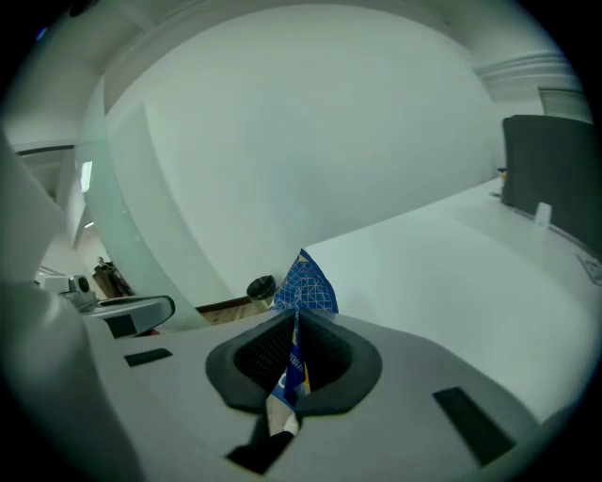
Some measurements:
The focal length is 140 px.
Q: What's the distance to pixel (392, 203) from the camera position?
A: 103.6 cm
Q: Taking 57 cm as the threshold, is pixel (276, 127) beyond it from the camera?
A: yep
Q: Let me know the depth of pixel (252, 314).
A: 118.2 cm
Q: Which is nearer to us in this shot, pixel (346, 123) or pixel (229, 302)?
A: pixel (346, 123)
Q: Calculate the distance from pixel (276, 127) to pixel (346, 123).
A: 48.6 cm
Q: Work out how far pixel (274, 285) is from the camera's viewpoint.
A: 104.8 cm
